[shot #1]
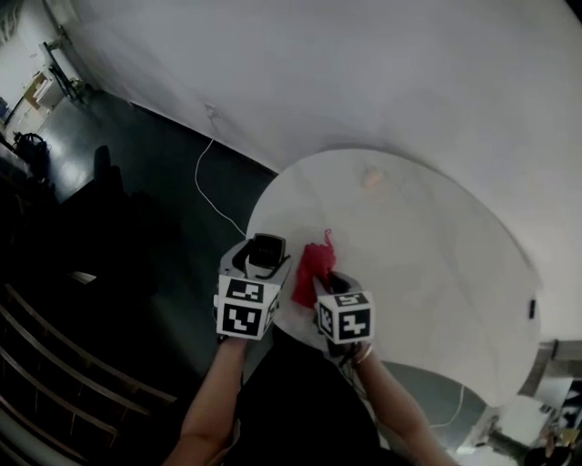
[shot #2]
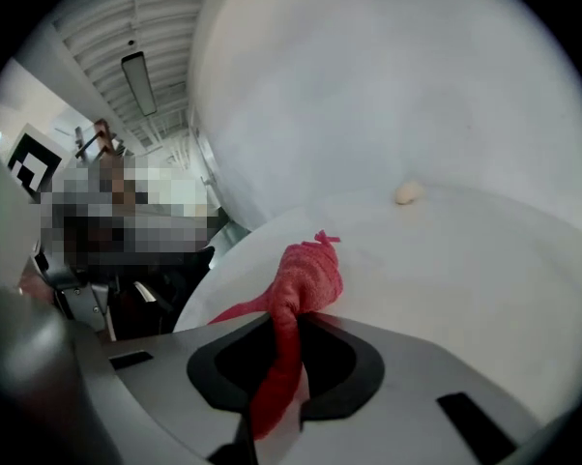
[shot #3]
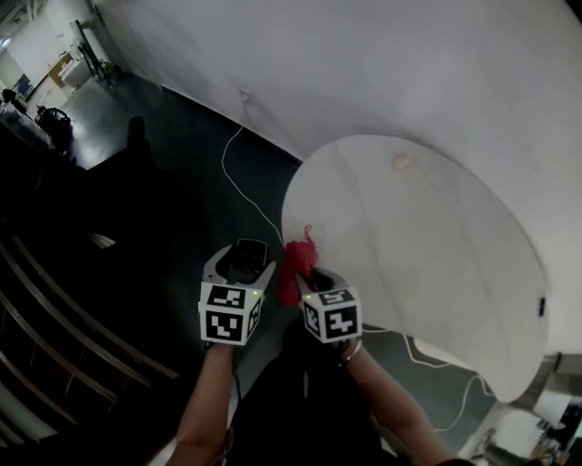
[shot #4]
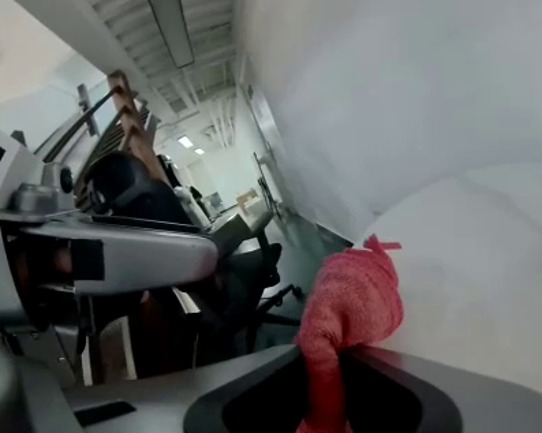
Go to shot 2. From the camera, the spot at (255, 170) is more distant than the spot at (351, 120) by 66.4 cm.
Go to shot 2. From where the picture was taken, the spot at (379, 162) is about 38.5 cm away.
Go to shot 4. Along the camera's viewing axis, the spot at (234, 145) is 514.8 cm out.
